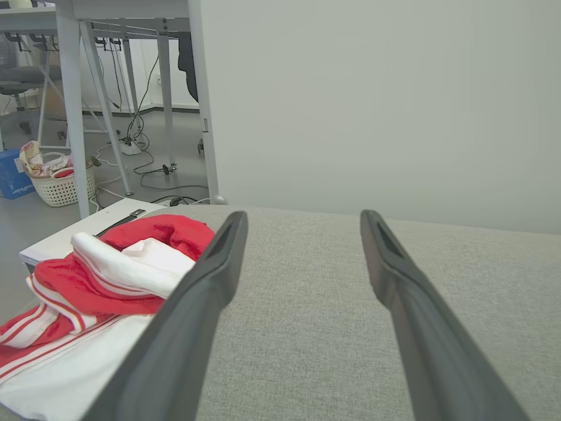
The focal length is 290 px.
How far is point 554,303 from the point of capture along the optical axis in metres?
0.295

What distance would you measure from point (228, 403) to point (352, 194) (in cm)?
55.6

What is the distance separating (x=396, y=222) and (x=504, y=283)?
0.175 metres

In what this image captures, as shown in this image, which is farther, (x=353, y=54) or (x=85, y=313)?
(x=353, y=54)

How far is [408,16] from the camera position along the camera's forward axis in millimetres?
494

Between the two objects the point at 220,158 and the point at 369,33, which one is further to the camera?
the point at 220,158

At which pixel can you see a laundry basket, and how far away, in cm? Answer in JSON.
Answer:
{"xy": [61, 180], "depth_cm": 119.4}

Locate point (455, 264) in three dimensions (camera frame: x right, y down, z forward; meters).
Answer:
(0.223, 0.068, 0.355)

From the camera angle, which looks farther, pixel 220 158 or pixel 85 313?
pixel 220 158

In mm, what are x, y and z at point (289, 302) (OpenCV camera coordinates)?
(10, 97, 302)

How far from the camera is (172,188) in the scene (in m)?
1.428

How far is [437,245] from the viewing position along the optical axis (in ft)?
1.300

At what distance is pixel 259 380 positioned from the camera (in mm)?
235

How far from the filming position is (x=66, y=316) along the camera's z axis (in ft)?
0.880

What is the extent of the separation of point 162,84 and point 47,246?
0.986 m

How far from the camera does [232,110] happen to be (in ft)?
2.192

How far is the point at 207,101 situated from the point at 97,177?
1133mm

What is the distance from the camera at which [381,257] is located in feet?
0.270
